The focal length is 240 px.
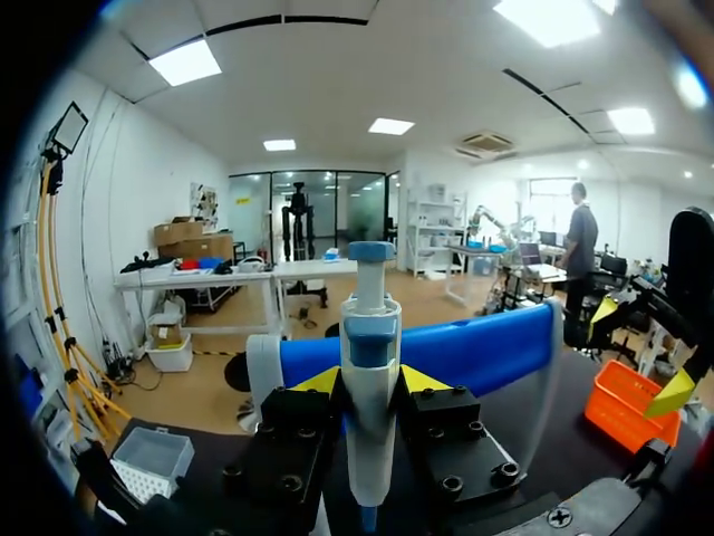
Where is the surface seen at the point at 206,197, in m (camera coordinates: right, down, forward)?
(-3.070, -1.570, 3.544)

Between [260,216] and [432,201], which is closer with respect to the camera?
[432,201]

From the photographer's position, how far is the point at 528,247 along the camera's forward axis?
1.849 metres

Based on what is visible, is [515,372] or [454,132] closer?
[515,372]

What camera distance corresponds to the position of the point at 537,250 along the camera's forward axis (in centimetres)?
188.4

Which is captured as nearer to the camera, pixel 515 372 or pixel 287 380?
pixel 287 380

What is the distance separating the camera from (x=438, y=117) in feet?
8.635

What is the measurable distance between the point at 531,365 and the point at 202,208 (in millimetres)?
4736

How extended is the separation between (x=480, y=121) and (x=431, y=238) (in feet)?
8.050

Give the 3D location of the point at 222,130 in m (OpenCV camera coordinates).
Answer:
(-2.263, -2.320, 2.609)

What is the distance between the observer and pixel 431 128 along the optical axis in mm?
3082

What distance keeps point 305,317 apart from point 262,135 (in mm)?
3144

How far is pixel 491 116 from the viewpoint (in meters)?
2.239

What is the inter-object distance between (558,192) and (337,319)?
5488 mm

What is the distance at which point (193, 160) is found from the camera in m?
2.805

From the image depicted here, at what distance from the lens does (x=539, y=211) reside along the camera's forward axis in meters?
4.610

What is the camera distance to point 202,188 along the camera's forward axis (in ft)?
10.890

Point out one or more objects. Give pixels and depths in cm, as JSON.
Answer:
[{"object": "pipette", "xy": [369, 374], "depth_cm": 8.5}]
